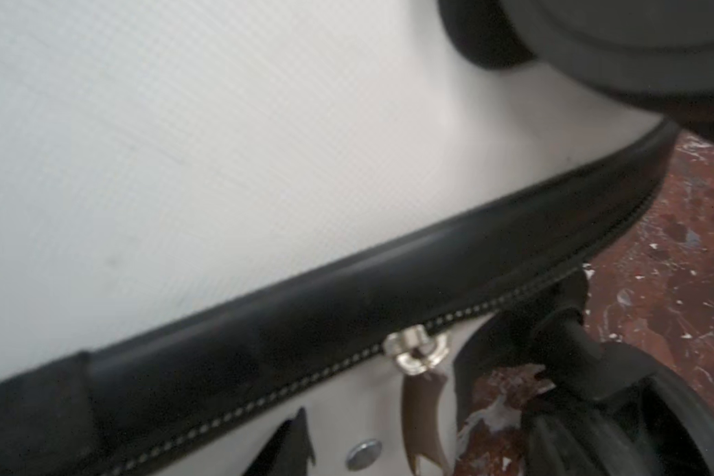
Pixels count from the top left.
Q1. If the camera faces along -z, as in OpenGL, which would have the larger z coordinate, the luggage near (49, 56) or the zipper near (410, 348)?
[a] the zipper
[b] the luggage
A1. b

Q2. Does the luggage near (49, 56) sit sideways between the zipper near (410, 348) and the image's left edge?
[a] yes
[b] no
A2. a

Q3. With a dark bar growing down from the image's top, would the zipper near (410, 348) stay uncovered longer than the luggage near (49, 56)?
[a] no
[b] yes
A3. b

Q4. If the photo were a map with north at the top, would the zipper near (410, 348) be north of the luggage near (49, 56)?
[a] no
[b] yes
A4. a

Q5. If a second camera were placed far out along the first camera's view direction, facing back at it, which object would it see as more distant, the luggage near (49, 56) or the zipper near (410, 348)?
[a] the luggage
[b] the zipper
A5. a

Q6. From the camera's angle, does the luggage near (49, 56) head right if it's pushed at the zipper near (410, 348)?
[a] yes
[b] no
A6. a

